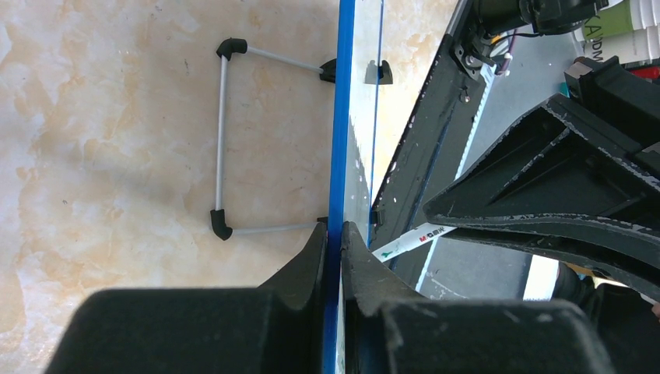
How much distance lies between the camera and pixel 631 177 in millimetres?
123

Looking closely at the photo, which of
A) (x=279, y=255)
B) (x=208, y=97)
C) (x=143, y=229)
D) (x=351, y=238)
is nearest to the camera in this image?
(x=351, y=238)

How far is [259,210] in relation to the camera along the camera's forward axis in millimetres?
291

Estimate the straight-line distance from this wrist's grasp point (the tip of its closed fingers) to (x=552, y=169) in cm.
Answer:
10.5

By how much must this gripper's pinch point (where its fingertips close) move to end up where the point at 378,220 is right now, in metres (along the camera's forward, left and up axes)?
(0.233, -0.049, -0.019)

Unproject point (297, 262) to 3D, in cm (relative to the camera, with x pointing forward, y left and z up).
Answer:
(9.8, 1.1, -2.2)

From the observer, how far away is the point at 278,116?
0.30 m

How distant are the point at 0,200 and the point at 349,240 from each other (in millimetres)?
207

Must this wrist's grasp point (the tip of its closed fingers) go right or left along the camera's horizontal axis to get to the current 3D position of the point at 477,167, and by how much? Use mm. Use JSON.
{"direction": "right", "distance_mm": 76}

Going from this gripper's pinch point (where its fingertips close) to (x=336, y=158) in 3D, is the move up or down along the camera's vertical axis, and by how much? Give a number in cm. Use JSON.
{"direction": "up", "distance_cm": 3.0}

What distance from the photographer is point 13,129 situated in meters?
0.19

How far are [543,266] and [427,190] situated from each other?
423 mm

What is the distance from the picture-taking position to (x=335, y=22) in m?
0.33

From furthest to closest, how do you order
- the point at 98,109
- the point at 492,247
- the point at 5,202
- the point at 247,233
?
the point at 492,247 > the point at 247,233 > the point at 98,109 > the point at 5,202

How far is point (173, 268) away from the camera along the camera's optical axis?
0.814 ft

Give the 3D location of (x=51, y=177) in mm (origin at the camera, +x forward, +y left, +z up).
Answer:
(202, 172, 6)

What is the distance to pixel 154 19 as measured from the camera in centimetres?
23.1

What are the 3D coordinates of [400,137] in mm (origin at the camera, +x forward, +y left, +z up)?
(404, -78, 59)

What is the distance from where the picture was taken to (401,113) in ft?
1.32

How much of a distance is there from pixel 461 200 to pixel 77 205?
23.3 cm

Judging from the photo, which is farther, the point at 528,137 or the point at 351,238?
the point at 528,137

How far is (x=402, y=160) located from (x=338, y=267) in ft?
1.08

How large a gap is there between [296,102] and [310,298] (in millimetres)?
260

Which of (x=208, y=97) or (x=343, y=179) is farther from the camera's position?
(x=208, y=97)

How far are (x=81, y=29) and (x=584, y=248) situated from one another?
0.989ft

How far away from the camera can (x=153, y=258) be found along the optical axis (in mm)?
240

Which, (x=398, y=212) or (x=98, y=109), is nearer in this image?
(x=98, y=109)
